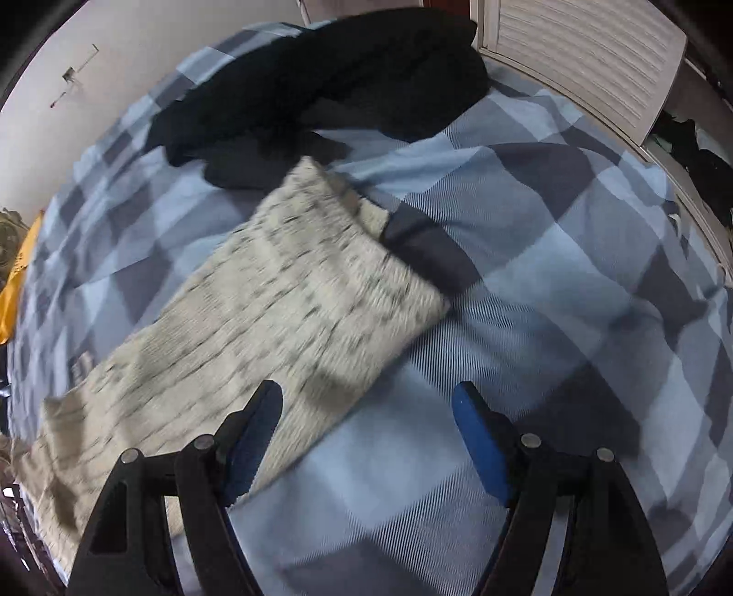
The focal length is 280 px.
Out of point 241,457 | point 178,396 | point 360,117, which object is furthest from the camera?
point 360,117

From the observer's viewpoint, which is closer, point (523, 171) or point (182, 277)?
point (523, 171)

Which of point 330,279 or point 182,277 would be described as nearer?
point 330,279

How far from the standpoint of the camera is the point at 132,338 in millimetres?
158

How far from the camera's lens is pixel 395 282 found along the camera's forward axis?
0.411 ft

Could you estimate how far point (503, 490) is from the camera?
6.0cm

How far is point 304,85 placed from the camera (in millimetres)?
175

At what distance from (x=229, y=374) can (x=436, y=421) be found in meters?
0.111

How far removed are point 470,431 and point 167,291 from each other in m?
0.217

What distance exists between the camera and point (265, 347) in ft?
0.454

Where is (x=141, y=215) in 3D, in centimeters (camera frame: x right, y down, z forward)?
(-25.8, -11.2, 23.0)

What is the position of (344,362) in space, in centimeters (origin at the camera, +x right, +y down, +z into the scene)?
(-1.0, 2.3, 12.8)

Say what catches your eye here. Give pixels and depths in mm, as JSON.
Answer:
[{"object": "cream sleeve", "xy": [293, 293], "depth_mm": 139}, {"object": "checked bed", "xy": [572, 256], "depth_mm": 129}]

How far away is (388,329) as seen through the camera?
125 millimetres

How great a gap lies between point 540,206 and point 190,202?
280 mm

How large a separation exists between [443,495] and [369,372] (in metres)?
0.072

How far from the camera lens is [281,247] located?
144 mm

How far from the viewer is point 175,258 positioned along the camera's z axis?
185 mm
